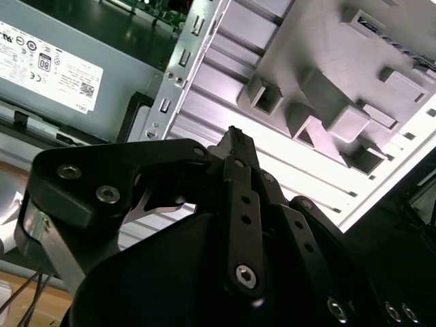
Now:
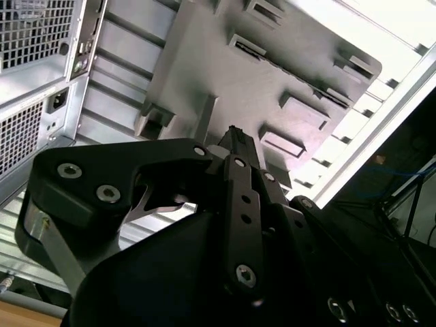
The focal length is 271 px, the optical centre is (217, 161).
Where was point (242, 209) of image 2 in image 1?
on the gripper
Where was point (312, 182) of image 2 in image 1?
[394, 155]
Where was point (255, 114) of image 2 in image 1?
[355, 87]
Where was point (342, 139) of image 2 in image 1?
[428, 112]
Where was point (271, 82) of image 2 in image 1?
[376, 57]
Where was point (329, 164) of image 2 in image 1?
[413, 137]
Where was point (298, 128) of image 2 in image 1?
[393, 101]
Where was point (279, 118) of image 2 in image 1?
[377, 92]
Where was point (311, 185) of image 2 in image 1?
[392, 158]
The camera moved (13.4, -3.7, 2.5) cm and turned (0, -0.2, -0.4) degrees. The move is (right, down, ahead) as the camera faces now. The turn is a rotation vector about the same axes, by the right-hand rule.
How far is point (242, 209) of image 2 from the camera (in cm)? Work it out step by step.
Same point in image 1: it moves with the camera, so can't triangulate
Depth by eye ≈ 9.0 cm
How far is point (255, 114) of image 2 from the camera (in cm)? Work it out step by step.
Same point in image 1: (355, 87)
Lens distortion: small
With the camera's turn undone = (355, 87) rotated by (0, 0.2, 0.4) degrees = (357, 88)
Disparity in x = 357 - 255 = 102 px
Pixels from centre = 357 - 217 = 140 px
Depth = (focal length · move right - pixels from centre · move ahead) / disparity = (271 · 13.4 - 140 · 2.5) / 102 = (3631.4 - 350) / 102 = 3281.4 / 102 = 32.2 cm
